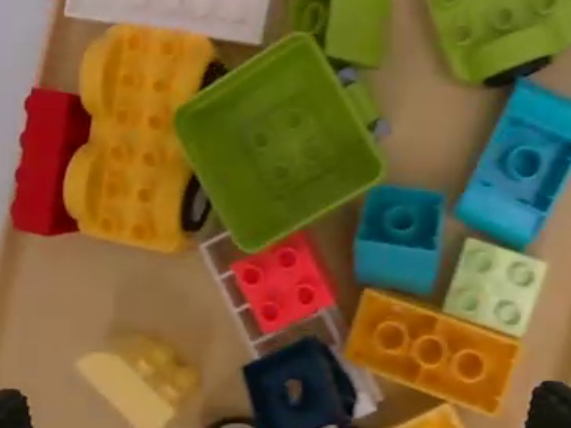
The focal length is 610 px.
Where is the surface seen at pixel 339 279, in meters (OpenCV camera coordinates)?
(0.024, 0.029, 0.276)

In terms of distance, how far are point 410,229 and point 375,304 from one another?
0.04 m

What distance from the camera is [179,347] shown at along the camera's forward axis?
0.30m

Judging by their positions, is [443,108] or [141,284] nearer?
[443,108]

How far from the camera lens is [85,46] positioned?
295mm

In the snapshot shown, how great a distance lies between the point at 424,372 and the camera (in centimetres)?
25.1

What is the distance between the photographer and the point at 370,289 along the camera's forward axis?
255 mm

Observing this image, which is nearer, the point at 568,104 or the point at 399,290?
the point at 568,104

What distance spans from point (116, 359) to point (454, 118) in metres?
0.18

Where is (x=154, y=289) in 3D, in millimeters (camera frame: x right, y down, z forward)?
(-64, 37, 300)

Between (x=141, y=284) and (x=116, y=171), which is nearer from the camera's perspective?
(x=116, y=171)

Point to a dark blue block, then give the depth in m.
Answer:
(298,389), 0.252 m

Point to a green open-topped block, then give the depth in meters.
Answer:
(280, 145), 0.250 meters

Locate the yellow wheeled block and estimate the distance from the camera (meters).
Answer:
(135, 105), 0.268 meters

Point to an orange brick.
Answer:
(435, 355)

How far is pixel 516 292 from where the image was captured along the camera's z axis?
0.24m

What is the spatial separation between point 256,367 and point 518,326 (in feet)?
0.35

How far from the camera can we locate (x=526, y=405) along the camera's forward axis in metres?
0.26

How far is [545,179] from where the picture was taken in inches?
9.23

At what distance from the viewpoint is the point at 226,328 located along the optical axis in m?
0.29
